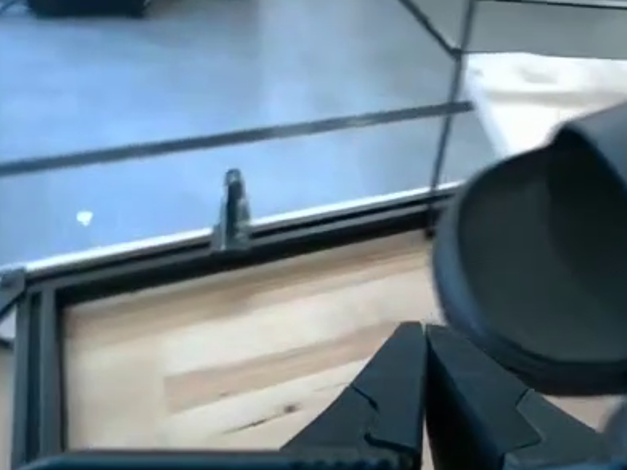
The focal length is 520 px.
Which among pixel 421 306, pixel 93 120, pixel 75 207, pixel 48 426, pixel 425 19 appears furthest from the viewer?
pixel 425 19

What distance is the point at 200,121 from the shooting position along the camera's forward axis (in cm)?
218.7

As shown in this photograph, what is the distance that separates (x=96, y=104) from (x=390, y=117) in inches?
47.41

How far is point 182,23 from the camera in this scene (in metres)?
2.777

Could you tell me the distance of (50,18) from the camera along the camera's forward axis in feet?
9.109

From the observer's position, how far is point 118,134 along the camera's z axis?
210.9 cm

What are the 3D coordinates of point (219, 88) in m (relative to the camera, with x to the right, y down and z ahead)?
(-0.399, -0.638, 2.361)

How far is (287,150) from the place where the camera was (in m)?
2.057

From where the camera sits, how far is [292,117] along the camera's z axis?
222.4cm

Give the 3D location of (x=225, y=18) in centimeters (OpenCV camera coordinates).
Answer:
(-44.6, -113.4, 284.1)

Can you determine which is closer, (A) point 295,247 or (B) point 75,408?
(B) point 75,408

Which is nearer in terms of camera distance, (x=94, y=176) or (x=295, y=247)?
(x=295, y=247)

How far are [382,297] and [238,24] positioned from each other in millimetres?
2717

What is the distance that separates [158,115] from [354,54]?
1008 millimetres

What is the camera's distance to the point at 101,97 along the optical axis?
2.283 m

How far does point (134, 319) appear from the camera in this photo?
1.133ft

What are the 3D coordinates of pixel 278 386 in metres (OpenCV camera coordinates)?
(-0.020, 0.090, 0.309)

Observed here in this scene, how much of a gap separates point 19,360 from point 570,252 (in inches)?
11.65

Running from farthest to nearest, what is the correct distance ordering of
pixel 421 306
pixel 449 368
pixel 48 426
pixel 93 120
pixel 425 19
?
pixel 425 19 → pixel 93 120 → pixel 421 306 → pixel 48 426 → pixel 449 368

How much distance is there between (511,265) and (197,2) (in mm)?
3133

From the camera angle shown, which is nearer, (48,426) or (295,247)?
(48,426)

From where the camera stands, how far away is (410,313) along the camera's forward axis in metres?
0.347

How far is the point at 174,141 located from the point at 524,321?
207.3 centimetres
